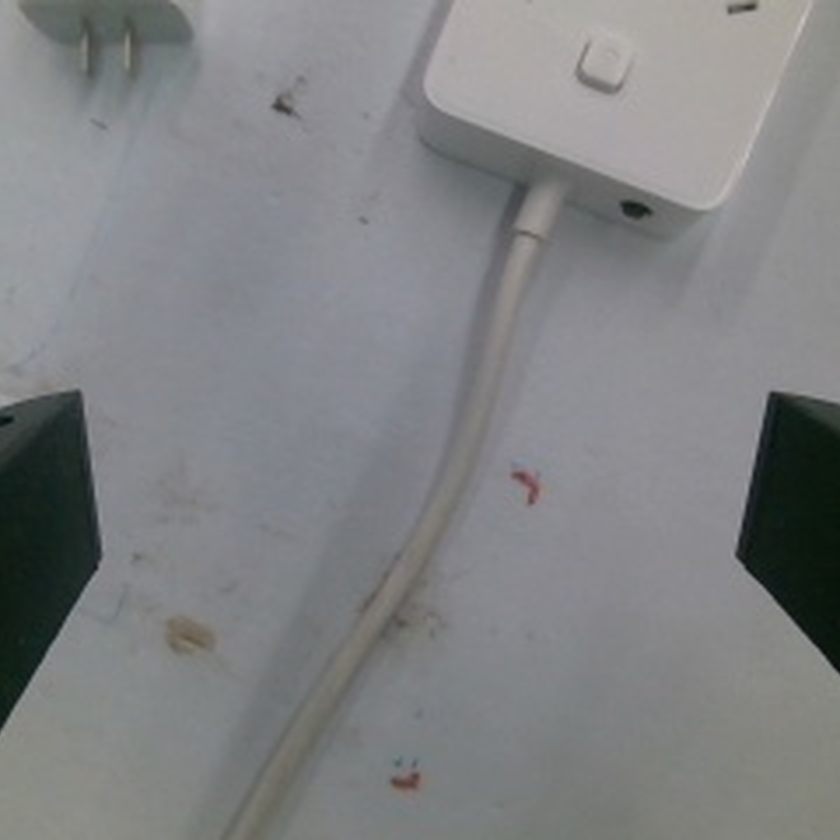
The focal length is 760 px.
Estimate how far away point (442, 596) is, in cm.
22.7
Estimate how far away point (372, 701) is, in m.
0.229
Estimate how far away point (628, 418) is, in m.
0.224
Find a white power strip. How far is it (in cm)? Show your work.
Position in the image: (603, 96)
Endpoints: (421, 117), (761, 117)
Apparent size = 761 - 421 = 340 px
Real size ≈ 8.7 cm
Depth = focal length · real size / apparent size = 760 · 8.7 / 340 = 19.4 cm
